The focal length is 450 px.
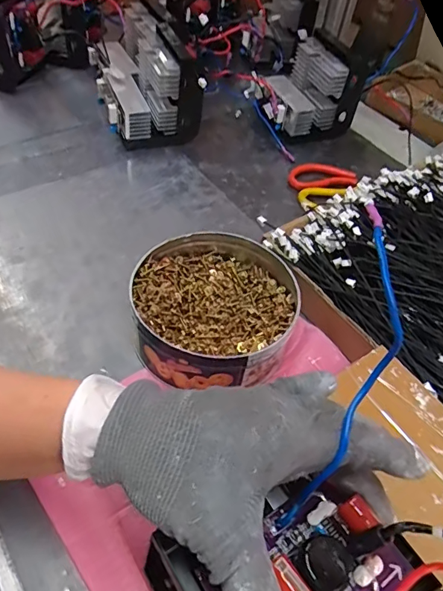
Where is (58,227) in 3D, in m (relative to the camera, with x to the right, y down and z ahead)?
(-0.182, -0.076, 0.510)

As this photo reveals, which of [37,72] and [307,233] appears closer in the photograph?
[307,233]

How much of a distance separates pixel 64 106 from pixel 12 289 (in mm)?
344

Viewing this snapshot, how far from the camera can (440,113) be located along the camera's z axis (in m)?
0.774

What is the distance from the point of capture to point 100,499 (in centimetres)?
33.2

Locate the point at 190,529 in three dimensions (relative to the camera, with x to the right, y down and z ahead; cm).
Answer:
(-1.3, 10.2, 19.7)

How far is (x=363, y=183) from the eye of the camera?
1.647ft

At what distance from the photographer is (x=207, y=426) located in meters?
0.210

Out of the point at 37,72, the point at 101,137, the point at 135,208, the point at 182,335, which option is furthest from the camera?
the point at 37,72

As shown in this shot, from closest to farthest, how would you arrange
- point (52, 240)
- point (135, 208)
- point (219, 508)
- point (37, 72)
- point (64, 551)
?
point (219, 508)
point (64, 551)
point (52, 240)
point (135, 208)
point (37, 72)

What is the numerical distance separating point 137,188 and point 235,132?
0.754 feet

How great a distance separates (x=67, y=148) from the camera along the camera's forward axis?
0.612 m

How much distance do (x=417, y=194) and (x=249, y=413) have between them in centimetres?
38.2

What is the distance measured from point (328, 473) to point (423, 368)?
24.3cm

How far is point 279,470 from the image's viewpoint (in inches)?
8.17

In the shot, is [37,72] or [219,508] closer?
[219,508]

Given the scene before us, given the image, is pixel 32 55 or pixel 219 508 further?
pixel 32 55

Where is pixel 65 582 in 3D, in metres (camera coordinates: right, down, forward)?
(-0.103, 0.189, 0.299)

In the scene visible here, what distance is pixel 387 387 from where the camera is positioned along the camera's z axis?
13.87 inches

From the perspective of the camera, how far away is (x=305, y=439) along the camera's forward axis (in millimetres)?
210

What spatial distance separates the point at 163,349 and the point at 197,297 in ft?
0.244

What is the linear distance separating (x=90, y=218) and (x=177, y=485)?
392 millimetres

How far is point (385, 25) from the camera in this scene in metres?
0.779
